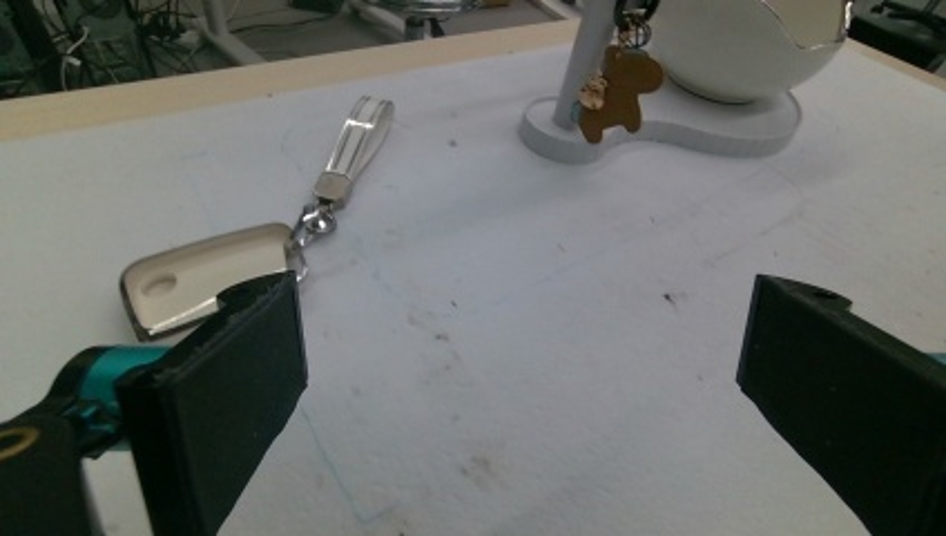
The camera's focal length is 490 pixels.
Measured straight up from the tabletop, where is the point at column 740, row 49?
6.0 cm
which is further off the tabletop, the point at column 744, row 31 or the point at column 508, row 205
the point at column 744, row 31
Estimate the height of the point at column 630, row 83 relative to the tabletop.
5.6 cm
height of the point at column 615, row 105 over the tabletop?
4.2 cm
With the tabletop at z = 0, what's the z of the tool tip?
8.3 cm
